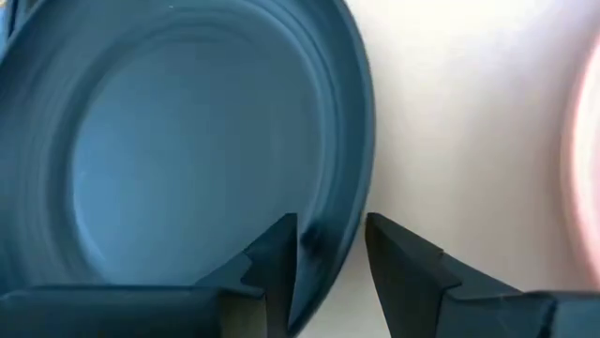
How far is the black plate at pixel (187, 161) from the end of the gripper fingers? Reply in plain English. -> The gap between the jaw tips and the black plate at pixel (187, 161) is about 7.8 centimeters.
